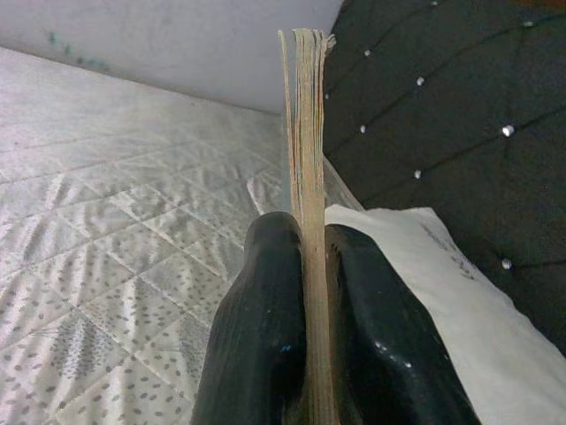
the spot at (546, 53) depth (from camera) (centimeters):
62
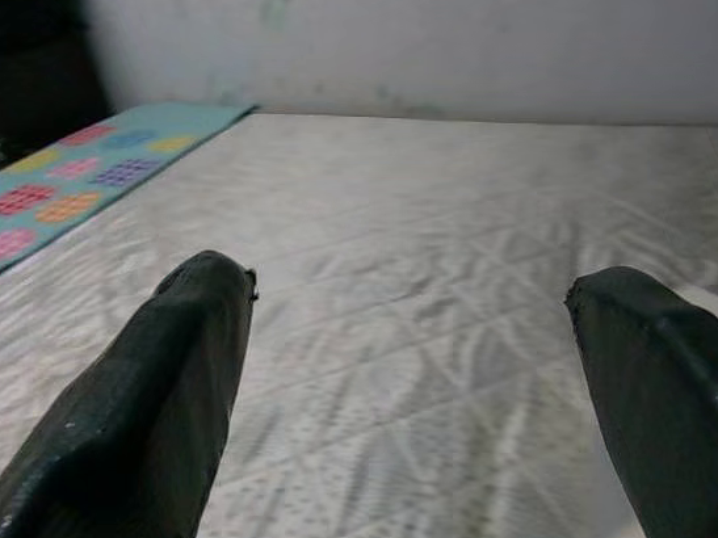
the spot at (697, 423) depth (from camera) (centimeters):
7
